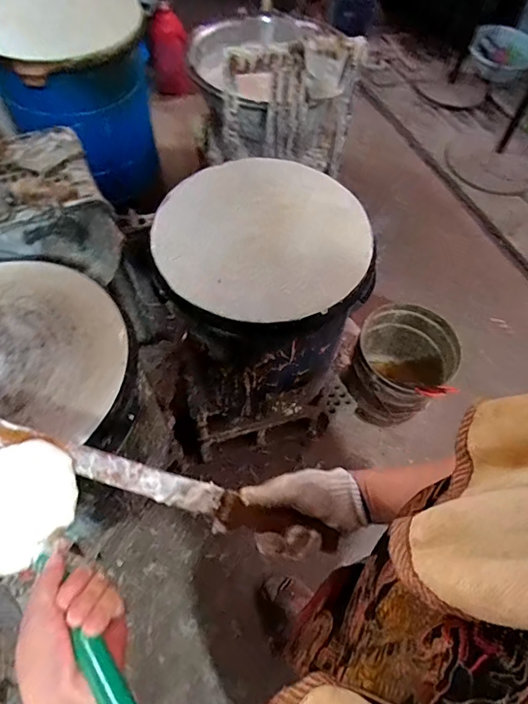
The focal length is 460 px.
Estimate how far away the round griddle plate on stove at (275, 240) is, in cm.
79.7
